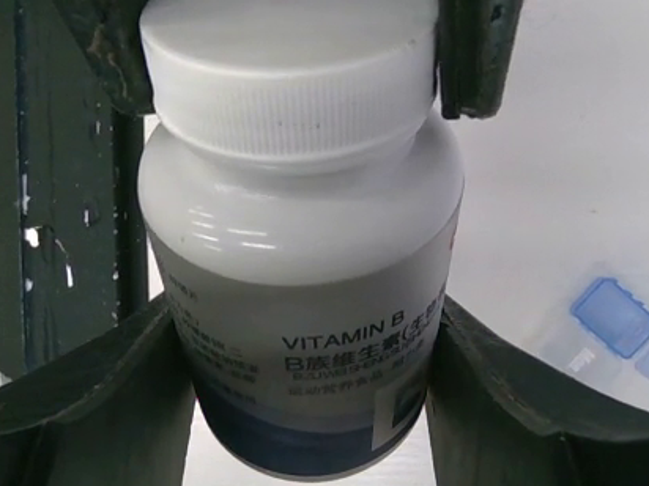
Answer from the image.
Of point (x=621, y=202) and point (x=307, y=87), the lower depth value goes to point (x=307, y=87).
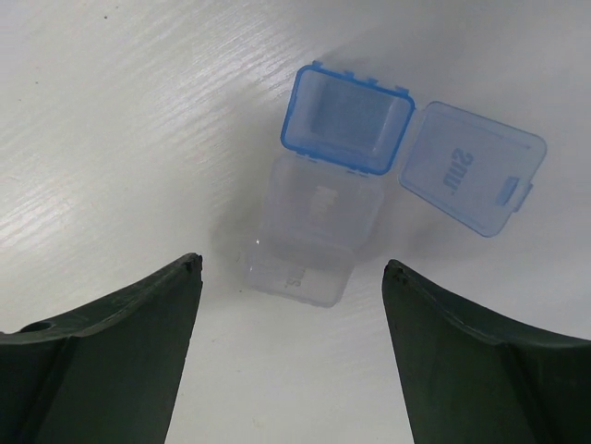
Of point (x=366, y=85) and point (x=389, y=179), the lower depth value goes to point (x=366, y=85).
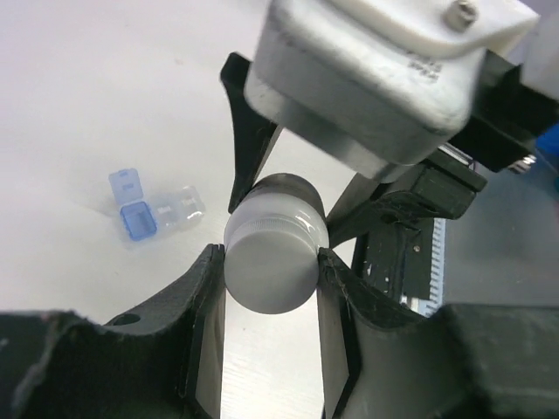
Of point (x=528, y=27) and point (x=17, y=197), the lower depth value goes to point (x=528, y=27).
